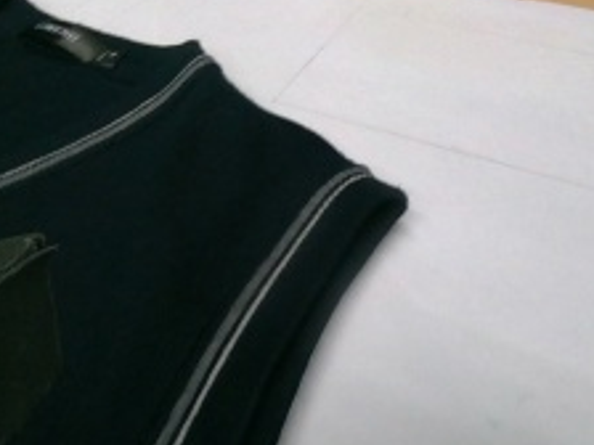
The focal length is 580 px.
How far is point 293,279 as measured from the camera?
18.7 centimetres

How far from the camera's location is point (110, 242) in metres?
0.20

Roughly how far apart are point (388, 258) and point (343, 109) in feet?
0.29

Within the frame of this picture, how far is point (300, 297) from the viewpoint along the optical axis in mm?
183

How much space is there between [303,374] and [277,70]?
16.6cm

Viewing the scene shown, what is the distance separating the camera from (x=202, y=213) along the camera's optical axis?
0.21 meters

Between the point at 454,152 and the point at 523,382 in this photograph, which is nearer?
the point at 523,382

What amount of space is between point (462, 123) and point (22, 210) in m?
0.18

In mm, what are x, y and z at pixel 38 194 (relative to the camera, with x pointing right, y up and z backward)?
(-99, 11, -219)

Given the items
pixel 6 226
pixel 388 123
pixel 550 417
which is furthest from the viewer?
pixel 388 123

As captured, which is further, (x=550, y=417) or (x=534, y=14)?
(x=534, y=14)

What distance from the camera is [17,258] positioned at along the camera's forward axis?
7.9 centimetres

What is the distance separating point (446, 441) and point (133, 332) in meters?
0.10

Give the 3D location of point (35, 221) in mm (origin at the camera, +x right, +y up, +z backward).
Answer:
(-96, 0, -210)

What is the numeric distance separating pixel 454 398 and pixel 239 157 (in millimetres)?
122

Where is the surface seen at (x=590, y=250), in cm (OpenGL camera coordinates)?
(10.2, -1.0, -20.1)

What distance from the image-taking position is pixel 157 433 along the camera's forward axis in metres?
0.15

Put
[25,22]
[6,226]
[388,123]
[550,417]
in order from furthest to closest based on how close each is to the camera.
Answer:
1. [25,22]
2. [388,123]
3. [6,226]
4. [550,417]

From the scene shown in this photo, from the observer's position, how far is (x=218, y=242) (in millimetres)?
200

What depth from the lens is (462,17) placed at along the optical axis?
0.32 meters

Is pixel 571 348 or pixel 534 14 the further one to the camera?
pixel 534 14

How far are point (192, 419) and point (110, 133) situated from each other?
13.6 cm

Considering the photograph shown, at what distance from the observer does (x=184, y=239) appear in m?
0.20
